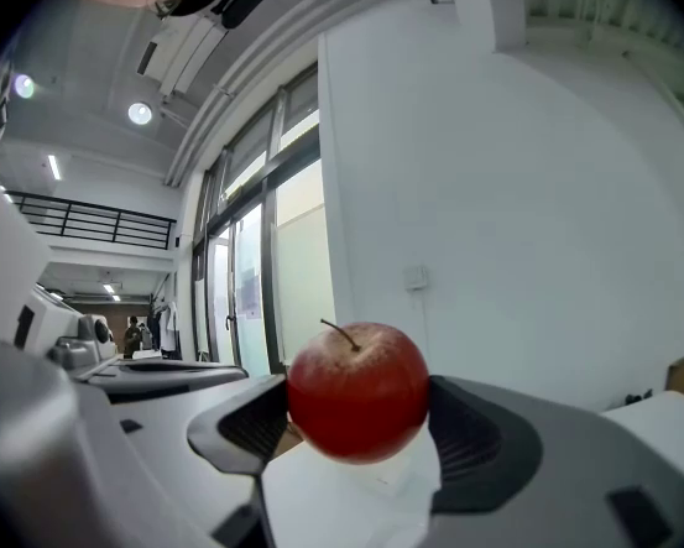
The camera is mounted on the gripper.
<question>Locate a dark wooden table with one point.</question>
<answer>I don't see the dark wooden table anywhere in the frame.</answer>
<question>Quick one: depth of pixel (x=254, y=197), in m?</question>
<answer>The camera is 1.96 m from pixel (x=254, y=197).</answer>
<question>Determine whether pixel (x=285, y=301) is located at a distance greater than 3 m from the camera.</question>
<answer>No.</answer>
